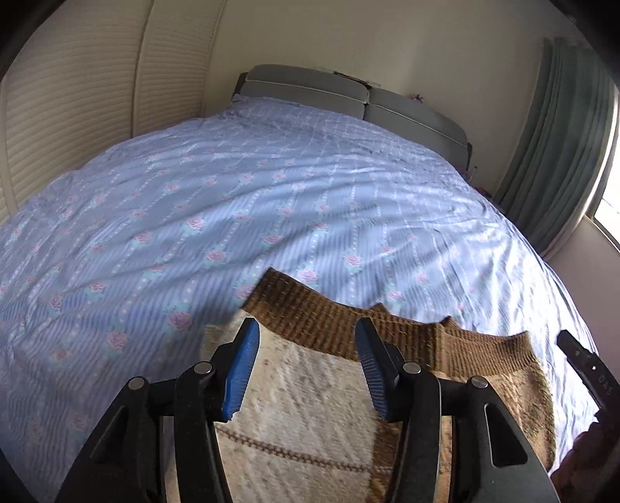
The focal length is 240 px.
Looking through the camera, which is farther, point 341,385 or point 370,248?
point 370,248

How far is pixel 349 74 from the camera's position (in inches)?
56.61

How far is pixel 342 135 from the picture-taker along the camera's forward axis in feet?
3.277

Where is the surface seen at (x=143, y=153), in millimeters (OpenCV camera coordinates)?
(-397, -266, 436)

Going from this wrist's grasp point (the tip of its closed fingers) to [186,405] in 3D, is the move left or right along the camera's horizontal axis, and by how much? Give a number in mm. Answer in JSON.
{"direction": "left", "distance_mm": 35}

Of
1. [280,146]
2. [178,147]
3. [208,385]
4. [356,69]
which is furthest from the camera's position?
[356,69]

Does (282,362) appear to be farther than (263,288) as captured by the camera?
No

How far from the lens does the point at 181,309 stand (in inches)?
7.37

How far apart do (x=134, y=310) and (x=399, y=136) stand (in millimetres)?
1722

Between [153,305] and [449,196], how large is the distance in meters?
0.888

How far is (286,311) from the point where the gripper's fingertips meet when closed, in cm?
6.0

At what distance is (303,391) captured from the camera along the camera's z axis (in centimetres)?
14.7

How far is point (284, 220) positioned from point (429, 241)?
249mm

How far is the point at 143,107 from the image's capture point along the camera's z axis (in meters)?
0.995

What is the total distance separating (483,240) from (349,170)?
395 mm

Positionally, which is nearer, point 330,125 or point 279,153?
point 279,153

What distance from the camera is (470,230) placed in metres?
0.511

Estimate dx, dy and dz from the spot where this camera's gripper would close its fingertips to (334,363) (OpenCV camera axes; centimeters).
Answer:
(2.1, 4.0, 3.5)

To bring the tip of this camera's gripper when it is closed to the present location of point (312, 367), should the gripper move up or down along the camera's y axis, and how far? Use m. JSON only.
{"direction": "down", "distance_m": 0.041}

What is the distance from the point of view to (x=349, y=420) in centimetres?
13.8

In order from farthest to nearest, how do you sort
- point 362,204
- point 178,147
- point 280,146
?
1. point 280,146
2. point 178,147
3. point 362,204

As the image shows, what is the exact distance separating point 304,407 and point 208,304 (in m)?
0.120

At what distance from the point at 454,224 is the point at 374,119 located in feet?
4.172

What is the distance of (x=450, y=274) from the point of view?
0.322 m

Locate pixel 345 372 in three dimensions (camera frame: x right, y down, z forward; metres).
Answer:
(0.029, 0.082, 0.162)

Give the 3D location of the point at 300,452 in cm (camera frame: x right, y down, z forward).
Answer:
(-0.4, 12.1, 11.7)

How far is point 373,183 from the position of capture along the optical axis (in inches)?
20.95
